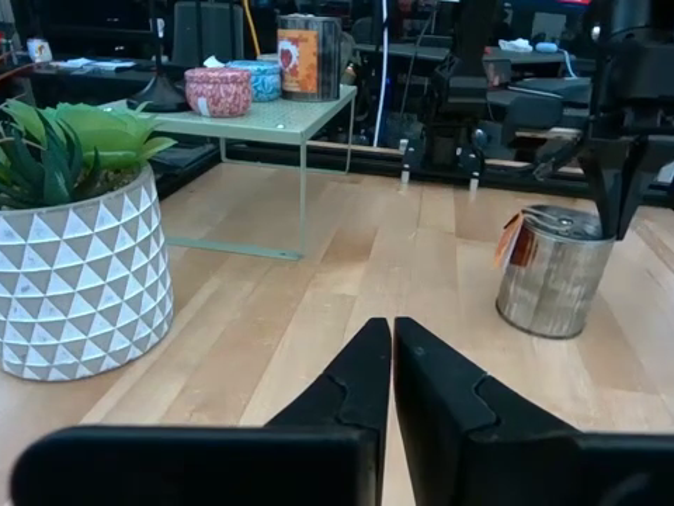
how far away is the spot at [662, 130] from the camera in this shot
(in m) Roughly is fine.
0.33

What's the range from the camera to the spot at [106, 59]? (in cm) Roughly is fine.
236

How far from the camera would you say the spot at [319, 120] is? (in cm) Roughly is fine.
46

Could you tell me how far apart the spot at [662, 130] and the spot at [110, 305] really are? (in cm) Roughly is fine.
41

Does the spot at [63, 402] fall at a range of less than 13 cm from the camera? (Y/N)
N

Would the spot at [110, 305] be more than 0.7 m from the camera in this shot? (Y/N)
N

